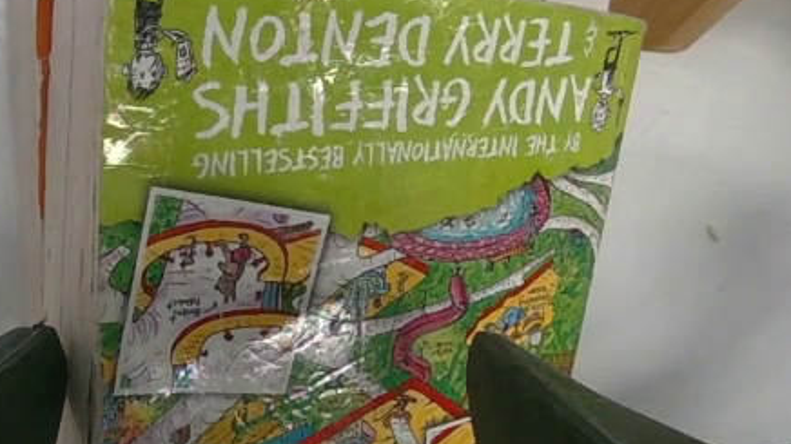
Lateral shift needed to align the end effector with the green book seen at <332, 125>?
right: 1.3 cm
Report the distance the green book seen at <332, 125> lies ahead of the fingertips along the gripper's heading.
roughly 3.0 cm
